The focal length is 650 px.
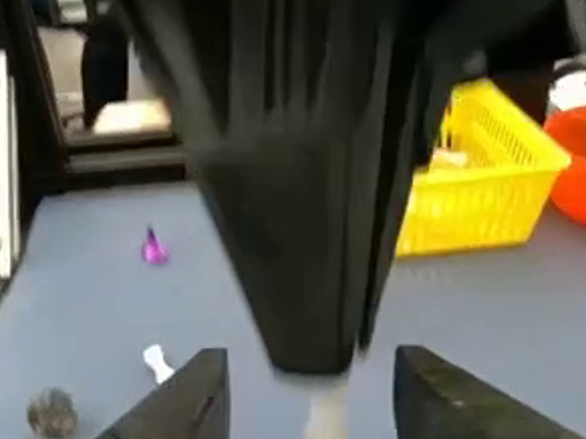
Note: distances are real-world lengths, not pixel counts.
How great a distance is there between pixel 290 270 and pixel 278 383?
0.214 metres

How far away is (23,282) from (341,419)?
0.732ft

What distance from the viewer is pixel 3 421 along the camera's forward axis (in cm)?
29.4

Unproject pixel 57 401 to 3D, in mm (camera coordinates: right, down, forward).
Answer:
(-106, 81, 283)

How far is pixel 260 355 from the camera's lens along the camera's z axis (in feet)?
1.073

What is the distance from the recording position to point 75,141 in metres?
0.514

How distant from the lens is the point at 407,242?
0.387 metres

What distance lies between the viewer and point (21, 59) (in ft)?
1.470

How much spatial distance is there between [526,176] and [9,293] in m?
0.306

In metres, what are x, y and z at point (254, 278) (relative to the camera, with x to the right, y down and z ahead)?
(-0.007, 0.010, 0.110)

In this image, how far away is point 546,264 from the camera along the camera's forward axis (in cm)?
38.3

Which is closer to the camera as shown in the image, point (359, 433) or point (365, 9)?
point (365, 9)

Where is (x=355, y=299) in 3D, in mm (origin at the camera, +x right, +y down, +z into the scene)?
(10, 13, 104)

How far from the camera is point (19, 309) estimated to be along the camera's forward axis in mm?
372

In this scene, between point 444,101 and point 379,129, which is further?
point 444,101

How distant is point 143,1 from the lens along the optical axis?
0.112 meters

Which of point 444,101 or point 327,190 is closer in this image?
point 327,190

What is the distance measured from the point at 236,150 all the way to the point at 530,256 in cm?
32.1

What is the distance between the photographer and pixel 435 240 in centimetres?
38.8

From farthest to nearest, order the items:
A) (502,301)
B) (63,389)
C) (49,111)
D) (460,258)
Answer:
(49,111)
(460,258)
(502,301)
(63,389)

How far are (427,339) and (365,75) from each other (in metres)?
0.251

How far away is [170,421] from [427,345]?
0.880ft

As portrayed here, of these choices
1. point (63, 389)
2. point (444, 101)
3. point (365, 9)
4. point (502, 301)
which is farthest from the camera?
point (502, 301)
